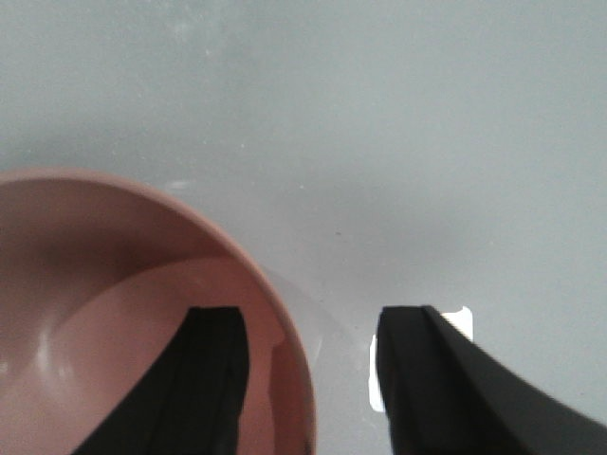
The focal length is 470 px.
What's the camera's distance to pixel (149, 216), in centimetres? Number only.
15.0
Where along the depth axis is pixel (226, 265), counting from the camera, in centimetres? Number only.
17.5
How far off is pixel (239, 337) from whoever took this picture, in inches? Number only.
4.1
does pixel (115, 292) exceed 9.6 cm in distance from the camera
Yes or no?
yes
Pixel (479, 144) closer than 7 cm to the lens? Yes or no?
no
